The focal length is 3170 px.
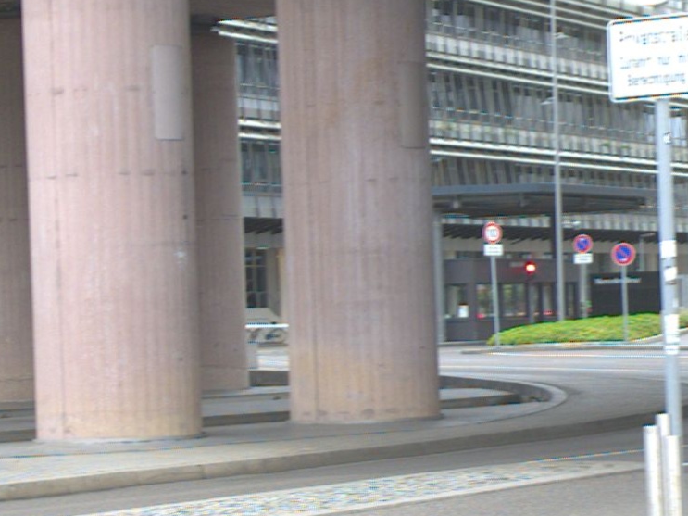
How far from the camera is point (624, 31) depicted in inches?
691

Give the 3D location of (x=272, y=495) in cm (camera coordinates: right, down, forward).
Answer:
(-66, 217, 2925)

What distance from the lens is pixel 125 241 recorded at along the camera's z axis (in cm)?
3777

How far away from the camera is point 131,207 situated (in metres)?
37.8

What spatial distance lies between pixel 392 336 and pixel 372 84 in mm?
3280

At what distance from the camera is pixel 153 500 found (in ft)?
96.3

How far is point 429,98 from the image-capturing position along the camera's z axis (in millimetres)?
41702

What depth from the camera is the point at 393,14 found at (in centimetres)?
4154

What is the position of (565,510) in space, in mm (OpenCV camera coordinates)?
(1808, 2054, 25918)

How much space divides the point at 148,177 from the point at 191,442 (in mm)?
3172

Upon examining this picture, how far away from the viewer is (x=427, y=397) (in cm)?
4157

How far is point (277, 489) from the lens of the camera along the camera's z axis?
2960cm

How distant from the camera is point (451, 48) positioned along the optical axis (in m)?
42.1

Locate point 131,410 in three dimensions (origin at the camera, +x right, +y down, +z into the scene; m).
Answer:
(-2.53, 1.81, 37.75)

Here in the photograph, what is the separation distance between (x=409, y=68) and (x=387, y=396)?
4.29 meters
